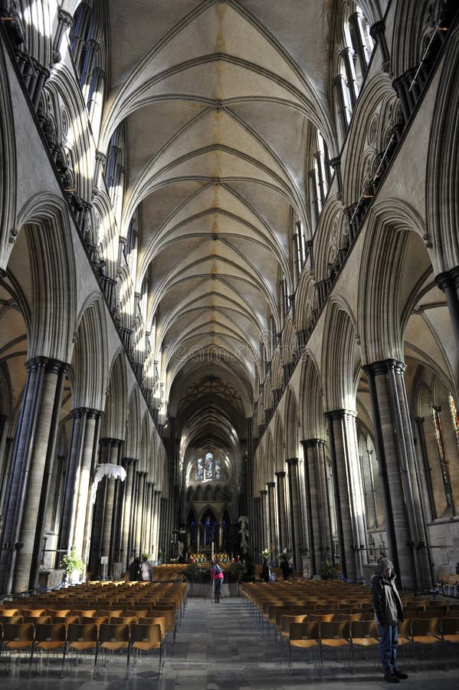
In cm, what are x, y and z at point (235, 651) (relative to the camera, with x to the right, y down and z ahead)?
(8, 421, 668)

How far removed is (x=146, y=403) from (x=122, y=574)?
886 cm

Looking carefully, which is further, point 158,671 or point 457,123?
point 457,123

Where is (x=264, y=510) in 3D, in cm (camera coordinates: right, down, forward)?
(238, 1119, 3275)

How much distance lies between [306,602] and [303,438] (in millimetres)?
11646

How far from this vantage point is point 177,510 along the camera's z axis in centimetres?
4516

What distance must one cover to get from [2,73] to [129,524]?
17.6 metres

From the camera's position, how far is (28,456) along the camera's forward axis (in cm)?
1005

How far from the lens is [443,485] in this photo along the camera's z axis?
59.6 feet

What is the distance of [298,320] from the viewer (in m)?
20.0

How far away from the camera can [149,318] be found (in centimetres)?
2575

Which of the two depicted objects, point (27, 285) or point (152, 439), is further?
point (152, 439)

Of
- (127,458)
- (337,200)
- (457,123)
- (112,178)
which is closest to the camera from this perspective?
(457,123)

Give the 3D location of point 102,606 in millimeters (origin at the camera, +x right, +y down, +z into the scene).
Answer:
(-1738, 3576, 6633)

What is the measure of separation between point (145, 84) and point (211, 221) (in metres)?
9.41

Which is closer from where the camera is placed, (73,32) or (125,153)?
(73,32)

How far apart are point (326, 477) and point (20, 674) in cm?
1433

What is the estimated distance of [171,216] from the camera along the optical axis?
22.9m

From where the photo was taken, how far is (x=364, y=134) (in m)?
12.5

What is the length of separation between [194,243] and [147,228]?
12.4ft

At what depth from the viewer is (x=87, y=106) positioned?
14.2 m

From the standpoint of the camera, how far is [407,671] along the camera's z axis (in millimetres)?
5250

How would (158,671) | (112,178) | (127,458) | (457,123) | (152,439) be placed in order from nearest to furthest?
1. (158,671)
2. (457,123)
3. (112,178)
4. (127,458)
5. (152,439)
